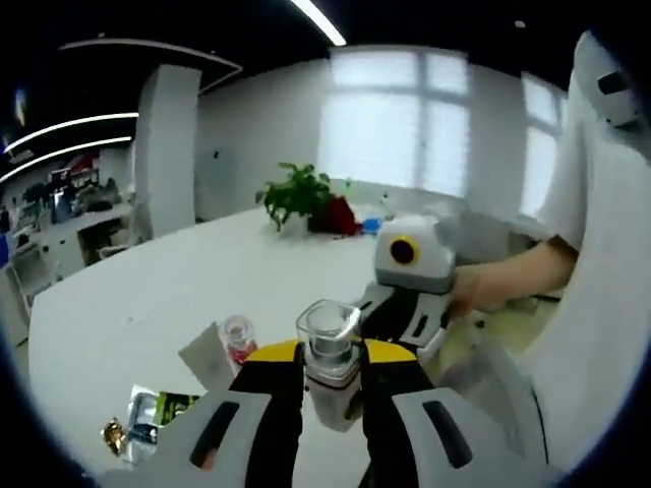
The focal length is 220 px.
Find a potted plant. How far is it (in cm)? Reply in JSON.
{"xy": [303, 195], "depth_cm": 95.5}
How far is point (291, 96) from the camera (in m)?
2.319
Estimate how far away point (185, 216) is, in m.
2.535
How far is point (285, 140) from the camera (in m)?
2.533
